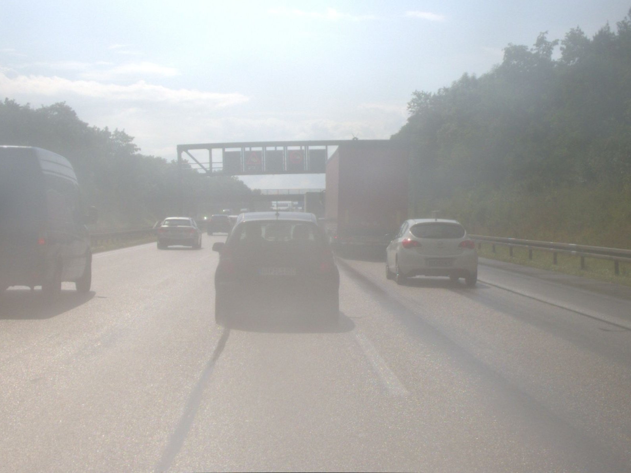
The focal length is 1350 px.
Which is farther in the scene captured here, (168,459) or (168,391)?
(168,391)

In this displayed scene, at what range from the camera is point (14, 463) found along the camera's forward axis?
322 inches

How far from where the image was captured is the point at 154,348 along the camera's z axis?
15351 mm

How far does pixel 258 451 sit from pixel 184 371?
441 cm

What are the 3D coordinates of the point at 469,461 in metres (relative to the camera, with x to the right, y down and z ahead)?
(0.96, 1.40, 8.47)

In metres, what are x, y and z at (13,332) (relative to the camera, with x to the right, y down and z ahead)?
(-3.81, 1.21, 16.96)

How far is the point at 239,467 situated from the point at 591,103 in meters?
61.4

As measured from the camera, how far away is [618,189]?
54809mm

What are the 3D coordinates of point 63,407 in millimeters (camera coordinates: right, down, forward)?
(-1940, 1310, 10395)

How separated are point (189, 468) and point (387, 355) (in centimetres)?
679

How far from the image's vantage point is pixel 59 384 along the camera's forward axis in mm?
11938

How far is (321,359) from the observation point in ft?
47.3

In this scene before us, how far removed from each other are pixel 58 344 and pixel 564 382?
619 centimetres

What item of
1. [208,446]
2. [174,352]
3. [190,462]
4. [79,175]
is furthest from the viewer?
[79,175]

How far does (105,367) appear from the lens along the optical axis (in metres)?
13.6

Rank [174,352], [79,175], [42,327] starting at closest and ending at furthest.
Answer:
[174,352] → [42,327] → [79,175]

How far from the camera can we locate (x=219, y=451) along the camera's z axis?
868 centimetres

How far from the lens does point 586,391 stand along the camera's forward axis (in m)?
11.7

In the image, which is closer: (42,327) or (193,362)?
(193,362)

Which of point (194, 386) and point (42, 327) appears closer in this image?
point (194, 386)

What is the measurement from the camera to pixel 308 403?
36.0 feet

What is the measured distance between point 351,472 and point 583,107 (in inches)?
2574

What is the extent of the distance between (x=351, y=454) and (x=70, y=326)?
10.0m
